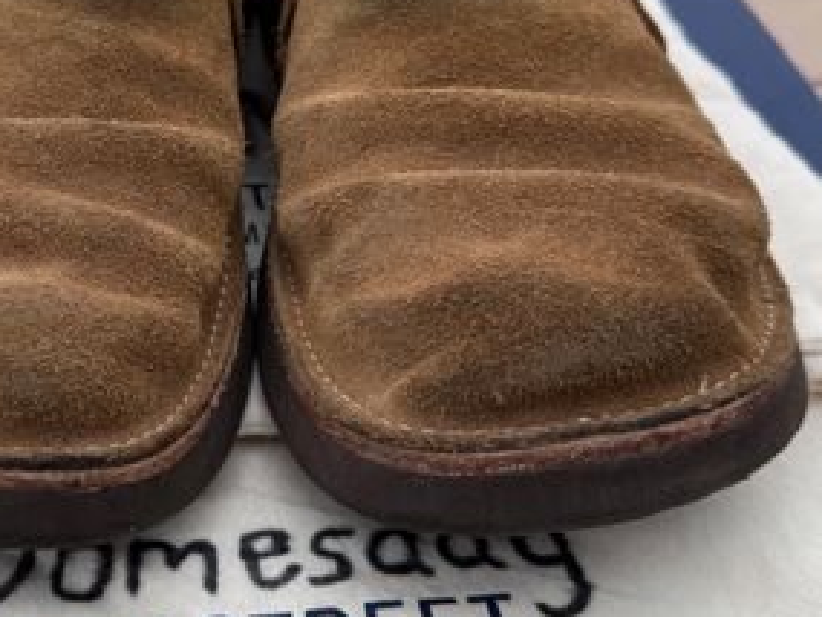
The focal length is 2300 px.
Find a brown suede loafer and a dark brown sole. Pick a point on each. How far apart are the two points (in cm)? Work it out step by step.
Brown suede loafer: at (24, 160), depth ≈ 57.5 cm
Dark brown sole: at (532, 468), depth ≈ 52.0 cm
Offset in the image plane ≈ 13.9 cm
Depth offset = 57.5 - 52.0 = 5.5 cm
Straight-line distance = sqrt(offset in the image plane^2 + depth offset^2) = sqrt(13.9^2 + 5.5^2) = 14.9 cm
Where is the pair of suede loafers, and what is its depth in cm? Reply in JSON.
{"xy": [111, 160], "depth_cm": 58.2}
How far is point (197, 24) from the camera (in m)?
0.638
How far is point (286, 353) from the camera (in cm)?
57.1
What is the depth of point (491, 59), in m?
0.614
